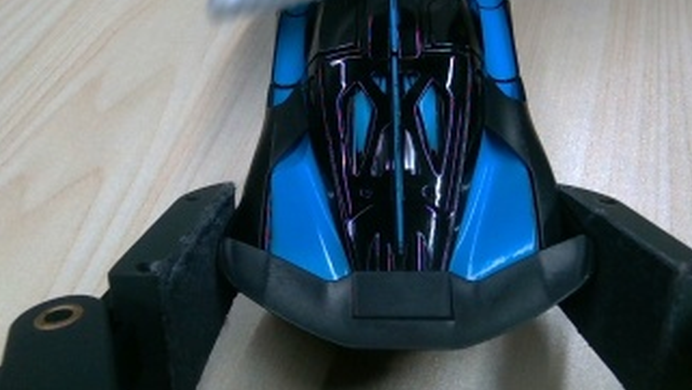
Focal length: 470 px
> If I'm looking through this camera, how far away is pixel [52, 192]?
13 centimetres.
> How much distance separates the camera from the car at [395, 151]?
9 centimetres.
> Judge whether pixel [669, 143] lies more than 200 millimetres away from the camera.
No.
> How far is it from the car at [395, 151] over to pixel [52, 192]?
11 centimetres.
